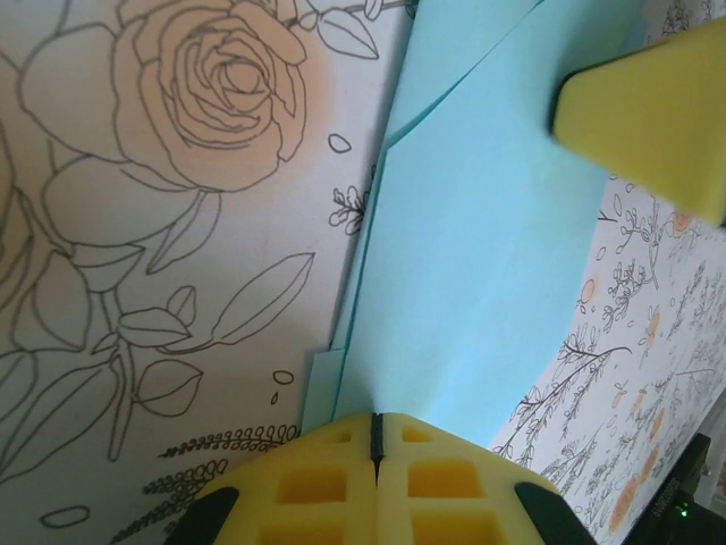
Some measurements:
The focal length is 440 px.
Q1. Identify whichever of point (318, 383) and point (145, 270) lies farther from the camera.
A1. point (318, 383)

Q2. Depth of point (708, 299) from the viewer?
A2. about 28.4 centimeters

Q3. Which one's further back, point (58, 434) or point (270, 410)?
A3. point (270, 410)

